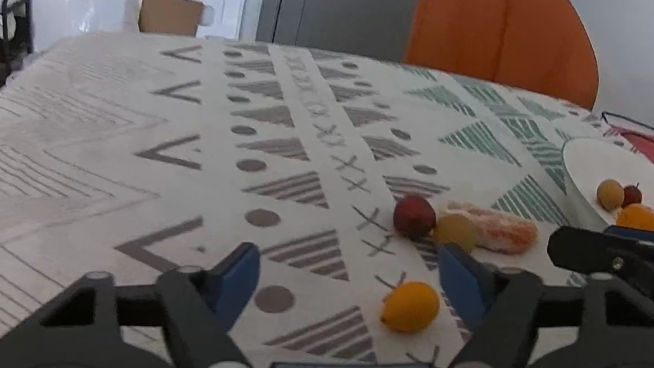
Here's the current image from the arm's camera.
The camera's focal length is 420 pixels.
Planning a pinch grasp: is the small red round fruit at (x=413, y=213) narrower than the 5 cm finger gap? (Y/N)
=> Y.
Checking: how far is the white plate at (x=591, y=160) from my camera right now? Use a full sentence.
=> The white plate at (x=591, y=160) appears at a camera distance of 33.9 cm.
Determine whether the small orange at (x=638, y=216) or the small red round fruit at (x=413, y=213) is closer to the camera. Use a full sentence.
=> Of the small orange at (x=638, y=216) and the small red round fruit at (x=413, y=213), nearest the camera position is the small red round fruit.
